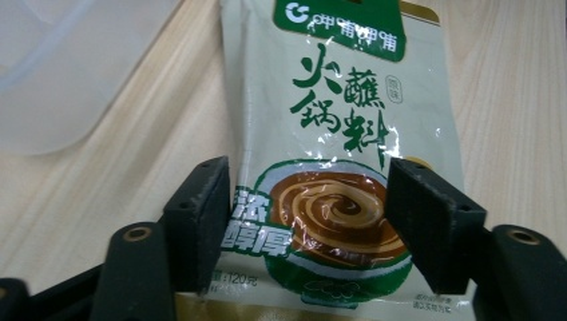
> How much more distant from the viewpoint is the spot at [122, 147] than the spot at [408, 181]?
[A] 0.038 m [B] 0.062 m
A
> Find the distance between the spot at [240, 64] and the spot at [408, 181].
[A] 0.200 m [B] 0.091 m
B
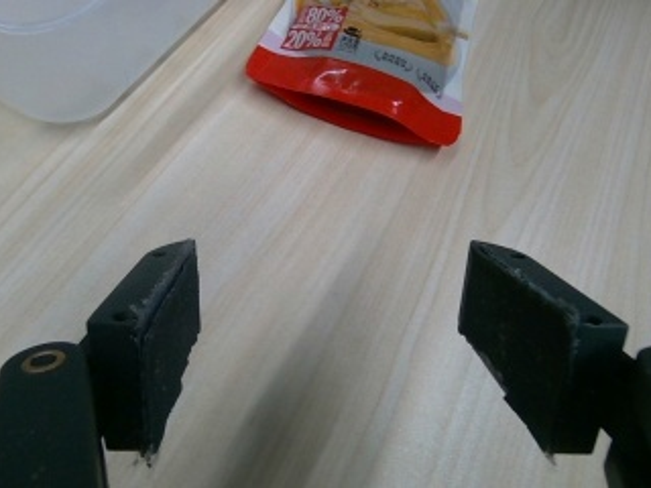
> Find the distance between the spot at [314, 66] and the spot at [237, 216].
[A] 0.071 m [B] 0.325 m [C] 0.695 m [D] 0.152 m
A
